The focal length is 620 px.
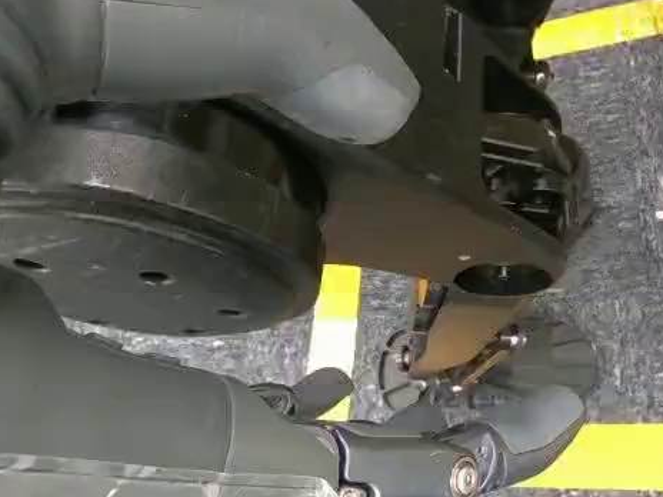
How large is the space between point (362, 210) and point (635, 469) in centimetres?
49.1

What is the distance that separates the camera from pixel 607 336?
621 mm

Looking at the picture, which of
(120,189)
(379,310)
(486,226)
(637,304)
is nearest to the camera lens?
(120,189)

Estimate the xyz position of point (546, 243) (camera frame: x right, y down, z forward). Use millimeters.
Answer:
(93, -2, 259)

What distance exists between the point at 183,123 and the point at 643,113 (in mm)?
684

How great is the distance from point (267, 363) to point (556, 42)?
0.577 metres

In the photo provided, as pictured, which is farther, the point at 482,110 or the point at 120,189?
the point at 482,110

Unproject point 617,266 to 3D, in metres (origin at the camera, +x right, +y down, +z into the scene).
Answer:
(0.315, 0.020, 0.644)

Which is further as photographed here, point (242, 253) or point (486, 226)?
point (486, 226)

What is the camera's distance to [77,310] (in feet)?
0.701

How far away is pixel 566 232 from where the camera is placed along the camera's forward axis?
0.271m

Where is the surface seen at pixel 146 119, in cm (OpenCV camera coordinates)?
(-4.6, -3.3, 16.5)

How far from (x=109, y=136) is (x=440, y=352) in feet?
1.196

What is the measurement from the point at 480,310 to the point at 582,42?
0.574 meters

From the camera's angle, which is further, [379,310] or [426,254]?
[379,310]

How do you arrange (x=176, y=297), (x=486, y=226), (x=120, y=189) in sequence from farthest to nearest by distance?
(x=486, y=226) > (x=176, y=297) > (x=120, y=189)

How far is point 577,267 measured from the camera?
665 millimetres

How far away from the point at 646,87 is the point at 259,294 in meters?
0.693

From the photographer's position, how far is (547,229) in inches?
10.63

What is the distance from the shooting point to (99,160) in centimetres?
15.6

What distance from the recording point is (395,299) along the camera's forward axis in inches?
30.66

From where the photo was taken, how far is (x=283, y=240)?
0.178 metres

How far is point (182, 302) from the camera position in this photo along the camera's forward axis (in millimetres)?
197
